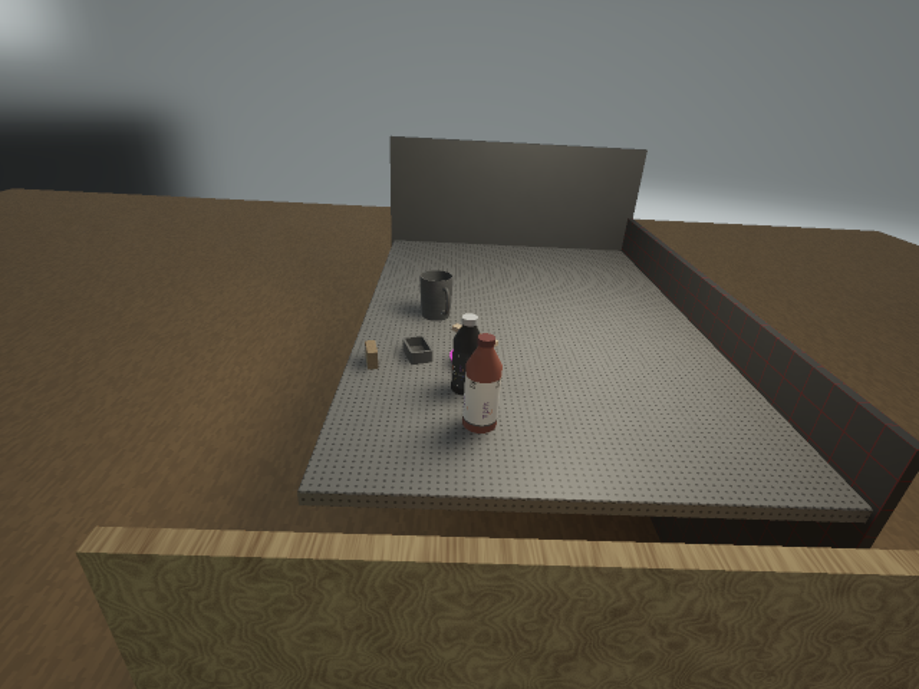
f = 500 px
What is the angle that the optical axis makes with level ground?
28 degrees
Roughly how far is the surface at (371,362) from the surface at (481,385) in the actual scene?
31.1cm
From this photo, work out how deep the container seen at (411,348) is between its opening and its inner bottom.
2.3cm
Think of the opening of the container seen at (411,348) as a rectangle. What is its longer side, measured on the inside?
6.8cm
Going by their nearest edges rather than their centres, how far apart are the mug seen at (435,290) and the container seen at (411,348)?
13.1cm
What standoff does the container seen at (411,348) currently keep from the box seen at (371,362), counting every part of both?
6.6cm
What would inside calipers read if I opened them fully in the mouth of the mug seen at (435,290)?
7.8cm
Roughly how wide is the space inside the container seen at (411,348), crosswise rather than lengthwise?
4.1cm
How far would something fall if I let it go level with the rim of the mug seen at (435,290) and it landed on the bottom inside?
10.9cm
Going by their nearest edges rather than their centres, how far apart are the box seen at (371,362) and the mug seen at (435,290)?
22.6cm
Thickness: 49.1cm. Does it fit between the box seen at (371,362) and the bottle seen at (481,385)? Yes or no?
no
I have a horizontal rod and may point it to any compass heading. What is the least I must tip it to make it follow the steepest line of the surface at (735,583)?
90 degrees
